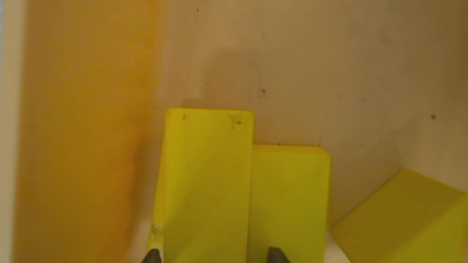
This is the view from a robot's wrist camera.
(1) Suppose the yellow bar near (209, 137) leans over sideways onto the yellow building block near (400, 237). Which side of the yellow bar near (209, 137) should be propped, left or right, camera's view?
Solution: right
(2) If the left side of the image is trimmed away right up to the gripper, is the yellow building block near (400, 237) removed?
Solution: no
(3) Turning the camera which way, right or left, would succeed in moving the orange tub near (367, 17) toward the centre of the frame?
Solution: right
